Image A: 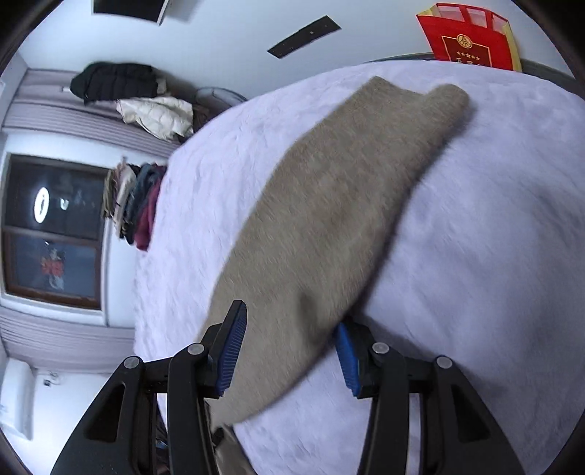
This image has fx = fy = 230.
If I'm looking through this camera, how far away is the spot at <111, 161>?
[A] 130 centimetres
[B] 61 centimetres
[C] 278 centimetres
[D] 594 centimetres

A

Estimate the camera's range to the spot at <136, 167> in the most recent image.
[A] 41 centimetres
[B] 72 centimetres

B

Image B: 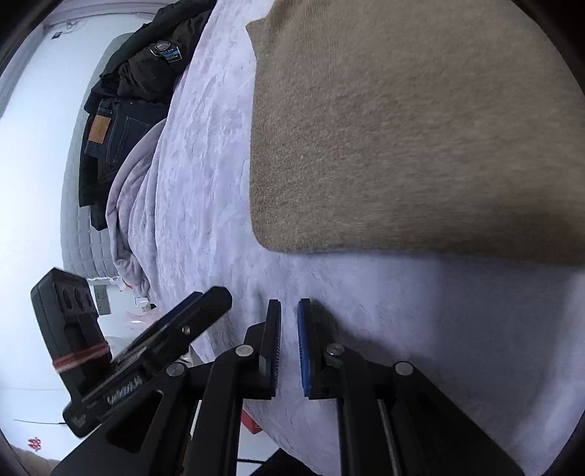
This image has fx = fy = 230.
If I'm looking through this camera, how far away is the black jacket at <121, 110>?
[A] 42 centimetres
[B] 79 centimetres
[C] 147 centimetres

A

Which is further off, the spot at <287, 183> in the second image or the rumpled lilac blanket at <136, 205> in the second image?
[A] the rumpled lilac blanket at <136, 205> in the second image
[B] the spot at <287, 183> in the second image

A

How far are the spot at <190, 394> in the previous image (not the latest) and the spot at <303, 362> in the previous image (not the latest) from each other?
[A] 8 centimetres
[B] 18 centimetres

A

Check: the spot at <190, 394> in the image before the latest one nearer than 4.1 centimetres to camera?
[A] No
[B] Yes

A

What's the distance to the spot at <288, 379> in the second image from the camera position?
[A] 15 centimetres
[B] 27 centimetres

A

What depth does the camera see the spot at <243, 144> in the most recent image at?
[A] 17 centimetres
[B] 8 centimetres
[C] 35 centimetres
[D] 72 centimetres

A

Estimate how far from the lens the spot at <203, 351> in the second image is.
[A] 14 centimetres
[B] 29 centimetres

B

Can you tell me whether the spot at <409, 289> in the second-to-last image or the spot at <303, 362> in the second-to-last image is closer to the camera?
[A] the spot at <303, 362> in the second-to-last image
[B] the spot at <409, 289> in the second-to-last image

B

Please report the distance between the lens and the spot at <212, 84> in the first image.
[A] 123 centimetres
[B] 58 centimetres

A

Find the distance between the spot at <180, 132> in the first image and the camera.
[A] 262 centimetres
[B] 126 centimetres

B

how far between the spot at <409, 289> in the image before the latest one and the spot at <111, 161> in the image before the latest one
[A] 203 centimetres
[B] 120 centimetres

A

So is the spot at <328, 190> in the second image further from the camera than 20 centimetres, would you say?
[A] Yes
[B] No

B

